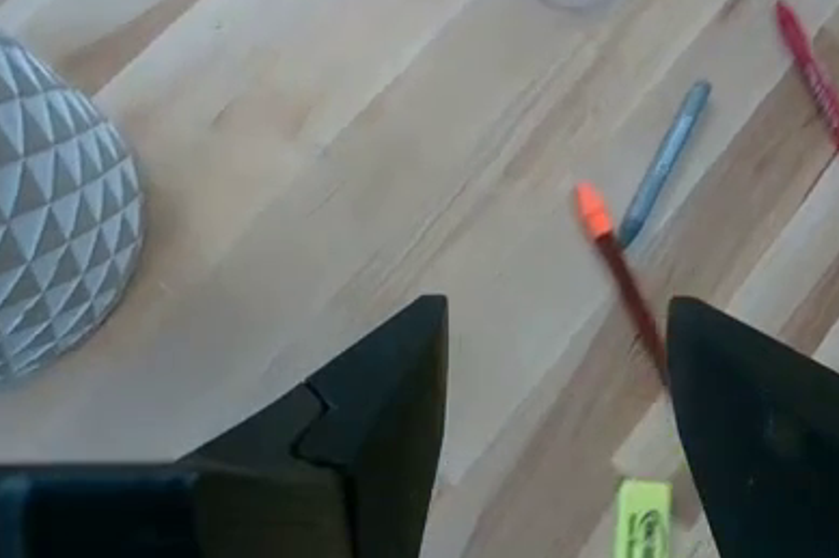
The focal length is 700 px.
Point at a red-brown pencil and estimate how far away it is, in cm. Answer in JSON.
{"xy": [624, 268], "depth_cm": 30.6}
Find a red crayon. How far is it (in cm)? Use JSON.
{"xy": [820, 80], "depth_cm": 33.3}
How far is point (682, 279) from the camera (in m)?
0.311
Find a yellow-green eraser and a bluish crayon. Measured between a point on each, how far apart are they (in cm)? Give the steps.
Yellow-green eraser: at (641, 531), depth ~ 28.6 cm
Bluish crayon: at (665, 158), depth ~ 31.6 cm
Gap across the image ~ 15.6 cm
Depth gap = 31.6 - 28.6 = 3.0 cm
Straight-line distance = sqrt(gap across the image**2 + depth gap**2) = sqrt(15.6**2 + 3.0**2) = 15.9 cm
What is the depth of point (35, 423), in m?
0.268
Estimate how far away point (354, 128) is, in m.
0.305
